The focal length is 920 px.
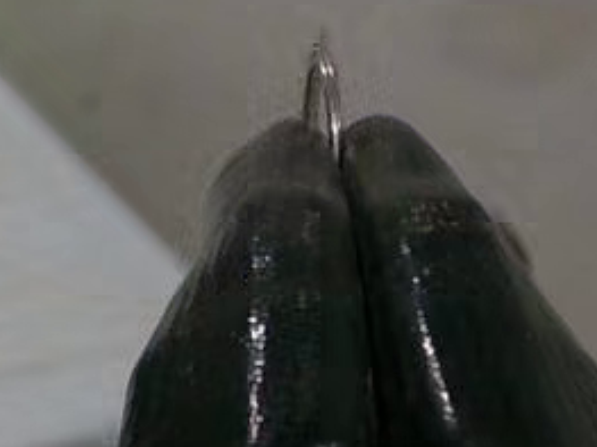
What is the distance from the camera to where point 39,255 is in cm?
34.3

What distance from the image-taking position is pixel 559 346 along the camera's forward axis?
6.7cm

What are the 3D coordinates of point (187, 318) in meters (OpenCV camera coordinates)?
(-0.008, 0.007, 0.066)

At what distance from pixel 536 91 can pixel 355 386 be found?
31.9 centimetres

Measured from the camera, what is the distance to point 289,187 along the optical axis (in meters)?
0.075

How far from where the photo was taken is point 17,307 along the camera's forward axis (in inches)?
12.29

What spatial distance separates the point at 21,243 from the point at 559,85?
0.700 ft

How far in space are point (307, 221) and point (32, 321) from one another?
253 millimetres

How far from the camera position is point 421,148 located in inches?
3.50

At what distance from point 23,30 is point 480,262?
0.820 m

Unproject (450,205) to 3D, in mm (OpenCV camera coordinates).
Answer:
(12, -2, 74)

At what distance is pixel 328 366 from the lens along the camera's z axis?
6.2 centimetres

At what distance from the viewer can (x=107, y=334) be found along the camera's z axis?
1.004 feet

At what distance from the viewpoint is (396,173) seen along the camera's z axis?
0.263 ft

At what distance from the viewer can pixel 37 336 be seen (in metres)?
0.299

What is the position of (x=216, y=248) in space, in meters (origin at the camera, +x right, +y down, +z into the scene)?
(-0.006, 0.002, 0.071)

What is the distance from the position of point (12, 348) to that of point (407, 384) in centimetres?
25.1
